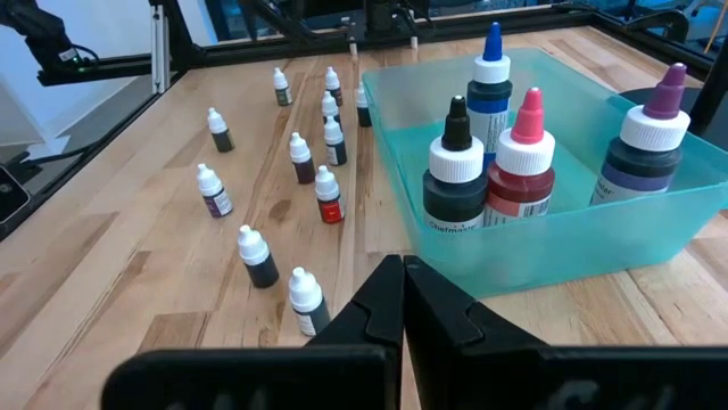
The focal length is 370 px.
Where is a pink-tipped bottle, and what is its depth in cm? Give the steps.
Pixel: (521, 175)
Endpoints: (496, 155), (551, 158)
Size in pixels = sqrt((551 - 496)**2 + (158 - 155)**2) = 55 px
True size ~ 2.6 cm
Distance = focal length * true size / size in pixels = 370 * 2.6 / 55 = 17.5 cm
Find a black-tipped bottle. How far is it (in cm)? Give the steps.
Pixel: (453, 178)
Endpoints: (429, 164), (481, 164)
Size in pixels = 481 - 429 = 52 px
True size ~ 2.6 cm
Distance = focal length * true size / size in pixels = 370 * 2.6 / 52 = 18.5 cm
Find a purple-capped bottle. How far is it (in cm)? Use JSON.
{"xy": [643, 154], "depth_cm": 19.1}
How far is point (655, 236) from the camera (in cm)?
20.7
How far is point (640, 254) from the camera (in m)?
0.218
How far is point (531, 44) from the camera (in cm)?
59.0
